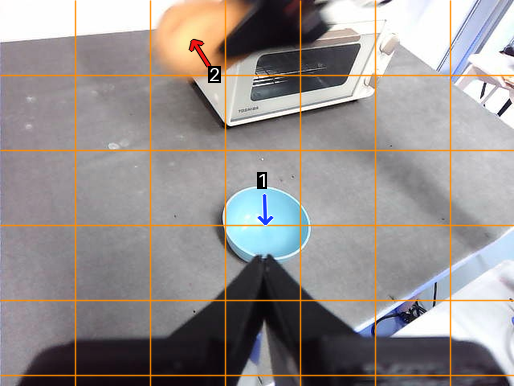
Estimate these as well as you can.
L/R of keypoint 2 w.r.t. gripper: Left.
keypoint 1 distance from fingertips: 41.8 cm.
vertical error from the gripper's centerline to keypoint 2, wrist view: Up 8.1 cm.
